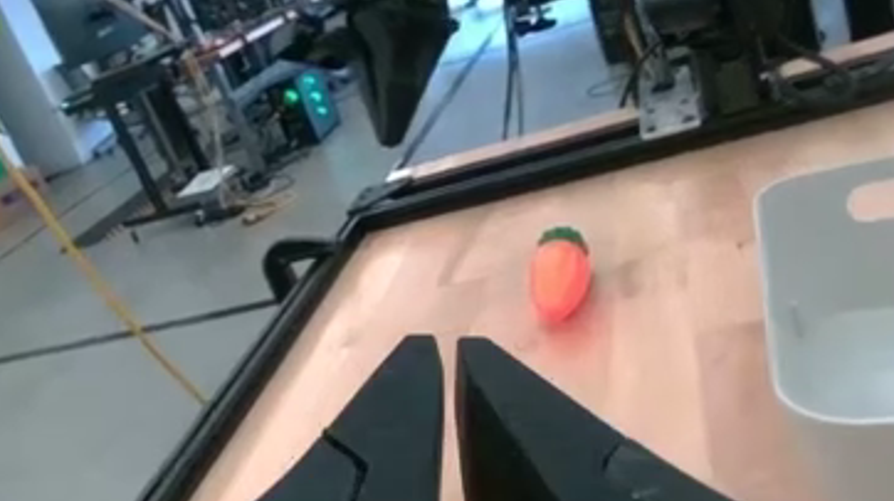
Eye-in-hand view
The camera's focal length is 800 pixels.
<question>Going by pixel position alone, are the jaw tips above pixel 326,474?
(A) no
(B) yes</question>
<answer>(B) yes</answer>
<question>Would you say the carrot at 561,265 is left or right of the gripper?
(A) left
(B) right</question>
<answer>(B) right</answer>
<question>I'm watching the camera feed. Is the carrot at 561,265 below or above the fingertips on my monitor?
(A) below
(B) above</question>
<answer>(B) above</answer>
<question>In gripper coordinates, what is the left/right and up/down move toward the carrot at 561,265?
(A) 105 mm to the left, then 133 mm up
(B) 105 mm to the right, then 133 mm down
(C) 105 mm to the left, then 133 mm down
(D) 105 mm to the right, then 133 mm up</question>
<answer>(B) 105 mm to the right, then 133 mm down</answer>
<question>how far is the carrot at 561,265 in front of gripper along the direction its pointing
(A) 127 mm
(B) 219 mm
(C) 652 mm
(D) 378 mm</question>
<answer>(D) 378 mm</answer>
